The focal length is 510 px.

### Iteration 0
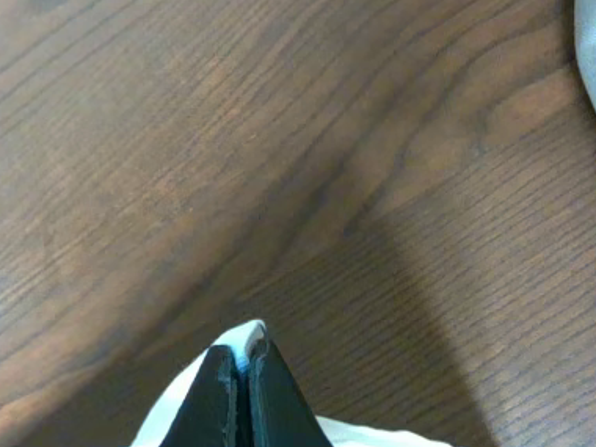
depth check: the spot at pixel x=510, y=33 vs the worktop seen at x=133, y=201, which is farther The worktop seen at x=133, y=201.
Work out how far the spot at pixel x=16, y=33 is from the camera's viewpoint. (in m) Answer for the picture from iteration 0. Approximately 0.348 meters.

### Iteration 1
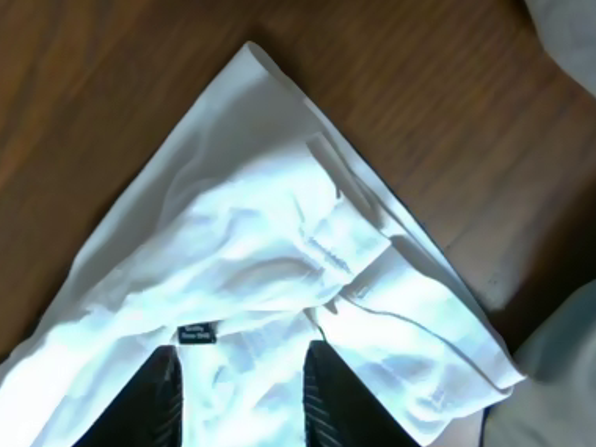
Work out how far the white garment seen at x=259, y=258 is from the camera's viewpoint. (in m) Approximately 0.200 meters.
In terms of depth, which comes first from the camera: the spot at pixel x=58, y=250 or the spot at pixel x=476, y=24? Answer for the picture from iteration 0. The spot at pixel x=476, y=24.
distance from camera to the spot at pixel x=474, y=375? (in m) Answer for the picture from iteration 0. Approximately 0.239 meters.
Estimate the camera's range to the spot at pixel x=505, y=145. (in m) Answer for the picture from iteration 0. Approximately 0.244 meters.
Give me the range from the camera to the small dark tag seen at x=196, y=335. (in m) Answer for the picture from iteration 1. Approximately 0.222 meters.
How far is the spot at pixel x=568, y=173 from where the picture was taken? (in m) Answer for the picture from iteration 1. Approximately 0.190 meters.
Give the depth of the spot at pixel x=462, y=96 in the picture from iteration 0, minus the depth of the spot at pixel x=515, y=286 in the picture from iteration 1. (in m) 0.048 meters.
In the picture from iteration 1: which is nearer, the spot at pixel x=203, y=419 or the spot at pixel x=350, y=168 The spot at pixel x=350, y=168.
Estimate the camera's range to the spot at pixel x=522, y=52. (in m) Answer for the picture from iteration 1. Approximately 0.182 meters.
